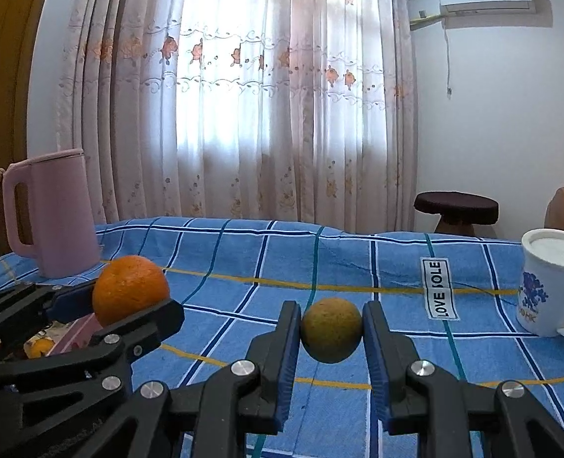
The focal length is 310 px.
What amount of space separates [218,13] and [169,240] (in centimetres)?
120.4

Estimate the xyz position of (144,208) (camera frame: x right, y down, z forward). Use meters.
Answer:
(-0.545, -0.081, 1.111)

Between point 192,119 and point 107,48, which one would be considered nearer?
point 107,48

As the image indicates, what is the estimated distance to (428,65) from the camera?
2.08 m

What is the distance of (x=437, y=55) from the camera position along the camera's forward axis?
1994 mm

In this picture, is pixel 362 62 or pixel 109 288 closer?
pixel 109 288

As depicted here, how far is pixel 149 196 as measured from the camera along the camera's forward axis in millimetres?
1131

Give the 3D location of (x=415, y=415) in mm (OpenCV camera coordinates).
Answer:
(31, 47, 60)

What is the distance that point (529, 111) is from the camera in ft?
5.10

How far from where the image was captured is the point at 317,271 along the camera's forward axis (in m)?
0.39

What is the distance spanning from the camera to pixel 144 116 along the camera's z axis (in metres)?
1.05

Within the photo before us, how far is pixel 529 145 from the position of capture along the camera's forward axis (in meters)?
1.62

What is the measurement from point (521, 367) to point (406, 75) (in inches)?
94.77

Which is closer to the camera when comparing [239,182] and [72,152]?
[72,152]

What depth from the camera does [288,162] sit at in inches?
58.08

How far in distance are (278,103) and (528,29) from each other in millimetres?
2045

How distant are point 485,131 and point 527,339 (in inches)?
89.72

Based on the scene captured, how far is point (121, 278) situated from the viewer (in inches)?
5.50

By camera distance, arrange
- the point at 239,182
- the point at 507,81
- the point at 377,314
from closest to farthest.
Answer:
the point at 377,314, the point at 239,182, the point at 507,81

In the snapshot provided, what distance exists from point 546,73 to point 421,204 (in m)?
1.48

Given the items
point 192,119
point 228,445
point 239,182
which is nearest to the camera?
point 228,445

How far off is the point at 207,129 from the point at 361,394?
1275 millimetres

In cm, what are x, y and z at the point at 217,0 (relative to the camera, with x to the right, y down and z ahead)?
(-34.8, -105.8, 110.6)
